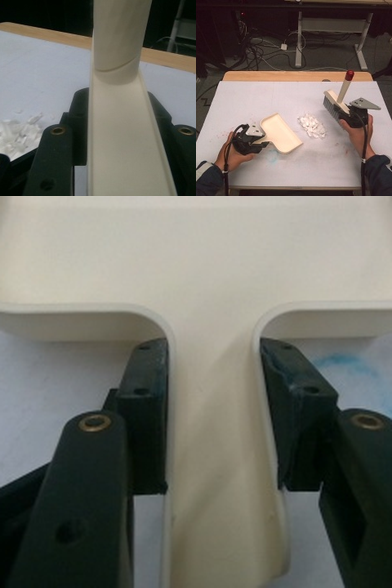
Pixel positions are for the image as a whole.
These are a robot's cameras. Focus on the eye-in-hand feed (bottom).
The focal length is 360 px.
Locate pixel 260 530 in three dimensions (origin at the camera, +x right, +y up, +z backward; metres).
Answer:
(0.017, -0.036, -0.091)

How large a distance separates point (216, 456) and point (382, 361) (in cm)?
8.3

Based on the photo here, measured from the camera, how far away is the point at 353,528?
6.5cm

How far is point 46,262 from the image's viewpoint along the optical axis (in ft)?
0.418

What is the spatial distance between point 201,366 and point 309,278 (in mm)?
52

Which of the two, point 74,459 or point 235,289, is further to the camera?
point 235,289

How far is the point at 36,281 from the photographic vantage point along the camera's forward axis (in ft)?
0.407

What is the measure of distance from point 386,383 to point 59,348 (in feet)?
0.423

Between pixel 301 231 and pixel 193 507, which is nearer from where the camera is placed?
pixel 193 507

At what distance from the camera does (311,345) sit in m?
0.139

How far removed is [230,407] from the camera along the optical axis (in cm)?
10.5

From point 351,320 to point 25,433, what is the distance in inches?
4.71

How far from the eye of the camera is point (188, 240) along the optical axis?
0.133 m

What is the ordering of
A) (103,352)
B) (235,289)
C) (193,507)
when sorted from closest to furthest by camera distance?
(193,507)
(235,289)
(103,352)

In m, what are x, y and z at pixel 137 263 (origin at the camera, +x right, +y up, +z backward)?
(-0.021, 0.046, -0.127)

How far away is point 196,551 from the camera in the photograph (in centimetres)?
8.8

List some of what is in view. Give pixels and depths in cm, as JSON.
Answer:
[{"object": "dustpan", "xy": [208, 294], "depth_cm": 12.2}]

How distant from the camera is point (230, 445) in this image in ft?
0.331
